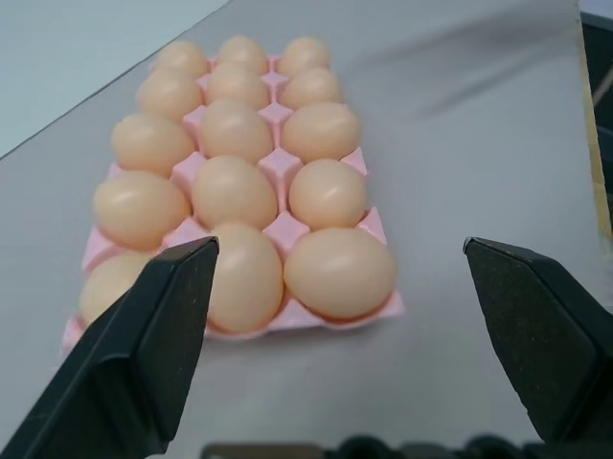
Q1. I want to know how far the egg carton seen at 284,233 is from the camera. In m, please. Leave out the unit.
A1. 0.174

Q2. Is the eggs seen at 339,272 more than 0.02 m in width?
A2. yes

